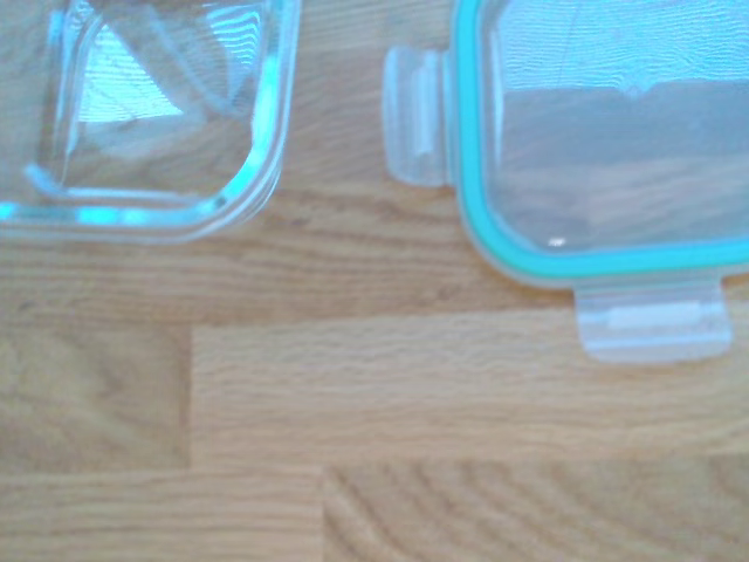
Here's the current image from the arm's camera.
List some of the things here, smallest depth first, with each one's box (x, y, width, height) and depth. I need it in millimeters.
1. clear glass container: [383, 0, 366, 362]; 256 mm
2. clear plastic container lid: [0, 0, 301, 242]; 275 mm

